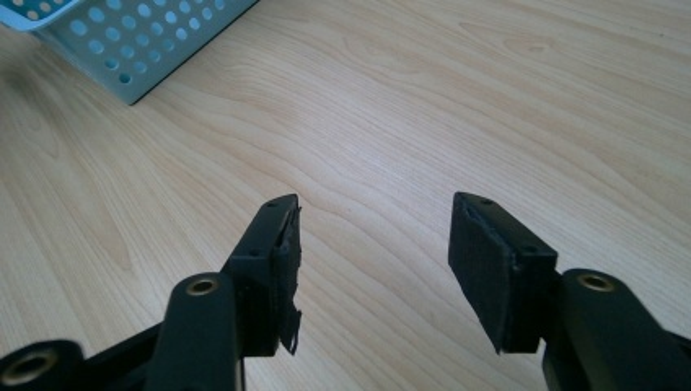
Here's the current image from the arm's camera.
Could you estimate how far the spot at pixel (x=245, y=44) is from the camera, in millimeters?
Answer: It's 314 millimeters away.
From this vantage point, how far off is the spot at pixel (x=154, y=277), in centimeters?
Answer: 21.5 centimeters from the camera.
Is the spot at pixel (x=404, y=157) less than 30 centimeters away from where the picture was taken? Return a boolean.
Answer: true
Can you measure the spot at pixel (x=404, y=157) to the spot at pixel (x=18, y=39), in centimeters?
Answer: Just about 45.2 centimeters.
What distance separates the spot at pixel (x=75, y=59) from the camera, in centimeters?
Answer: Its depth is about 25.8 centimeters.
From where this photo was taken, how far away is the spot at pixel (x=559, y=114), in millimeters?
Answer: 223 millimeters from the camera.
